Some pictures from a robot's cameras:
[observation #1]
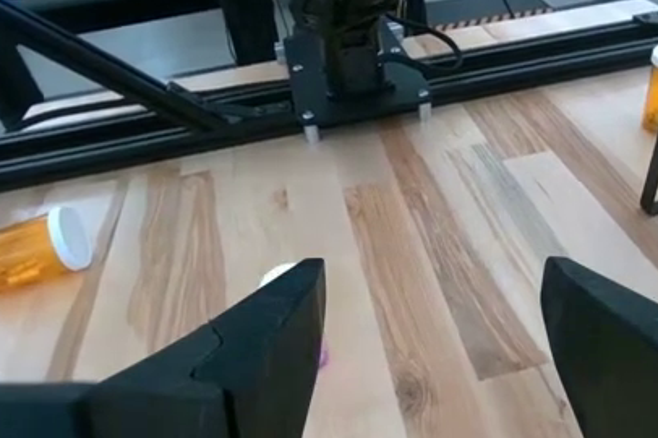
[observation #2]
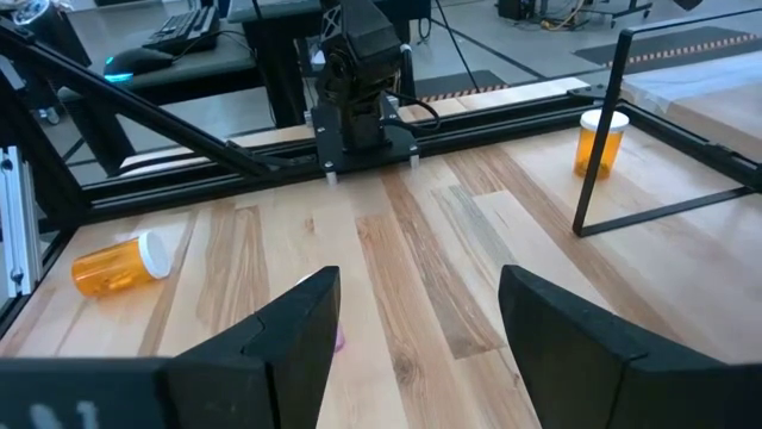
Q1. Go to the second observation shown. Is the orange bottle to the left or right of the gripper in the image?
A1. left

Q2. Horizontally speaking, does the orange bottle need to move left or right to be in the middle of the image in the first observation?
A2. right

